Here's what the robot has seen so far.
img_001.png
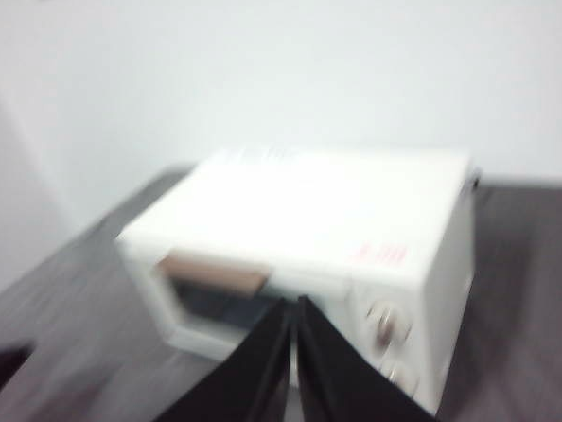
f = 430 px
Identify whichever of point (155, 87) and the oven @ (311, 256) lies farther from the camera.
Point (155, 87).

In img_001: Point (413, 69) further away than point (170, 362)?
Yes.

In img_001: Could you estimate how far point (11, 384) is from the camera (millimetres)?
630 mm.

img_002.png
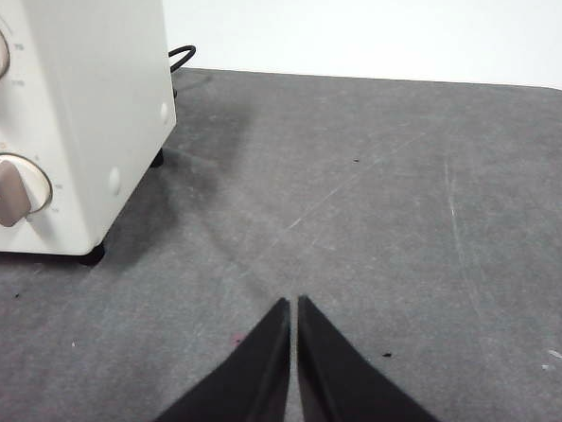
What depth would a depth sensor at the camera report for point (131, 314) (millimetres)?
267 mm.

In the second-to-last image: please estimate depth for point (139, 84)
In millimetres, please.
1036 mm.

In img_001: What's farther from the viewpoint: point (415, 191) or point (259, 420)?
Point (415, 191).

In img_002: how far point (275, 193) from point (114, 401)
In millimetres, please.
218 mm.

